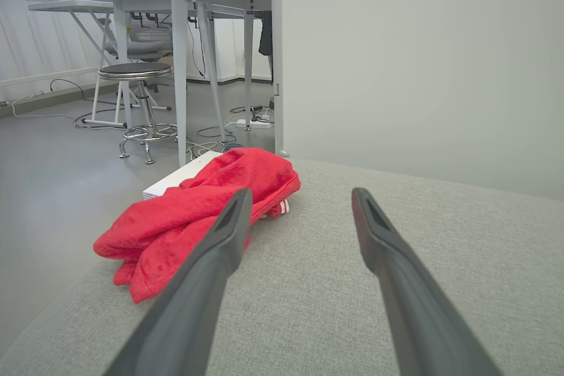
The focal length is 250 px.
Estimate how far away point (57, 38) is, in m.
2.310
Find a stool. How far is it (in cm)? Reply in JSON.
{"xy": [145, 102], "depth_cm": 131.5}
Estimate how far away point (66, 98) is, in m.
2.499
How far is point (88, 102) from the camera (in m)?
2.487
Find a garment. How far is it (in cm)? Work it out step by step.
Pixel: (203, 209)
Edge pixels: (121, 264), (285, 159)
Span in pixels = sqrt((285 - 121)**2 + (264 - 159)**2) = 195 px
Actual span ~ 22.3 cm
Depth = focal length * actual span / span in pixels = 250 * 22.3 / 195 = 28.6 cm
